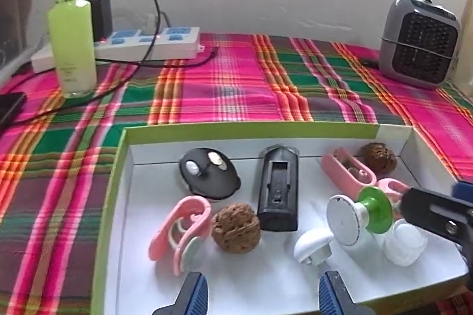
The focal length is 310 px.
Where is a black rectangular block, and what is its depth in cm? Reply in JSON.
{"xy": [277, 190], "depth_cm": 19.9}
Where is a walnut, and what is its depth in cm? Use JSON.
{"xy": [235, 229], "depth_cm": 16.8}
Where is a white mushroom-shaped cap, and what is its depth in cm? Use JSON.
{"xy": [312, 246], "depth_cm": 17.1}
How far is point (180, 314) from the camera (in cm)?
9.1
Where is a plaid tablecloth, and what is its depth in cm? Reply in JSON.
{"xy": [7, 261], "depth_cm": 15.8}
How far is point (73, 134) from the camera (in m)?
0.252
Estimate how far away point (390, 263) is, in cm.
19.2
